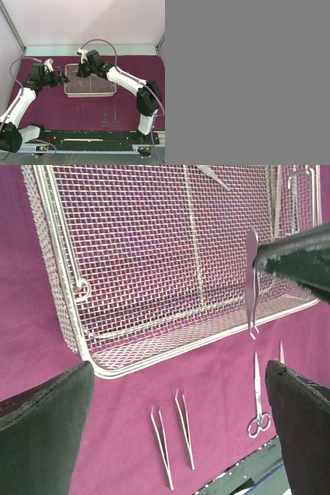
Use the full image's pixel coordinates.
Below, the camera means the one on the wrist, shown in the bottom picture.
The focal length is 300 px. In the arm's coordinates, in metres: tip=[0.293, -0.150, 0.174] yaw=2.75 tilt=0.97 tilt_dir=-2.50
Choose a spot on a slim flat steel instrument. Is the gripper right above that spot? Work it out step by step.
Slim flat steel instrument: at (251, 282)
Going straight down, the gripper lands at: (78, 338)
Offset right in the picture ≈ 0.068 m
Offset up in the picture ≈ 0.045 m
Picture right, in the arm's axes = (cos(yaw), sin(yaw)) = (cos(2.75), sin(2.75)) = (-0.924, 0.382)
Picture up, in the arm's axes = (-sin(yaw), cos(yaw)) = (-0.382, -0.924)
Move = offset right × picture right + offset up × picture up = 0.068 × (-0.924, 0.382) + 0.045 × (-0.382, -0.924) = (-0.080, -0.016) m
Target = tip + move = (0.293, -0.150) + (-0.080, -0.016) = (0.213, -0.166) m
Length of the move = √((-0.080)² + (-0.016)²) = 0.082 m
Lined up (within 0.02 m)? 0.082 ≥ 0.02, so no
